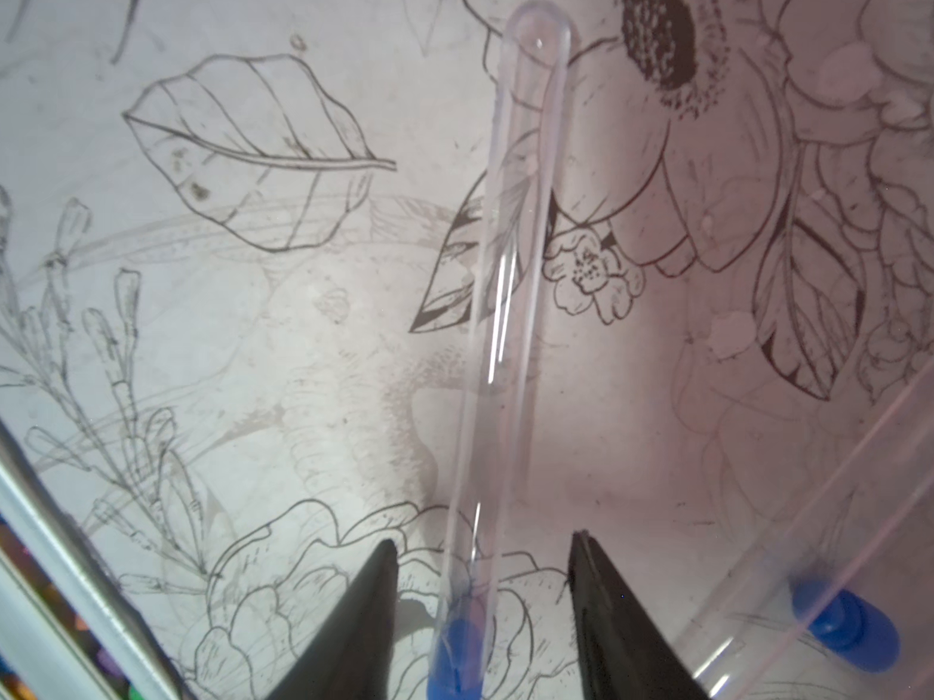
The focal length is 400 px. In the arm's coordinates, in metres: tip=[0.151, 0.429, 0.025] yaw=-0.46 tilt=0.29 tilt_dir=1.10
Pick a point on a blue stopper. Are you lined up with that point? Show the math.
Blue stopper: at (462, 641)
Going straight down, the gripper lands at: (488, 523)
Error right in the picture: about -0.007 m
Error up in the picture: about -0.030 m
Picture right, in the arm's axes = (cos(yaw), sin(yaw)) = (cos(-0.46), sin(-0.46)) = (0.896, -0.444)
Picture up, in the arm's axes = (-sin(yaw), cos(yaw)) = (0.444, 0.896)
Move = error right * picture right + error up * picture up = -0.007 * (0.896, -0.444) + (-0.030) * (0.444, 0.896) = (-0.020, -0.024) m
Goal = tip + move = (0.151, 0.429) + (-0.020, -0.024) = (0.131, 0.405) m
Length of the move = sqrt((-0.020)^2 + (-0.024)^2) = 0.031 m
Lined up (within 0.02 m)? 0.031 >= 0.02, so no
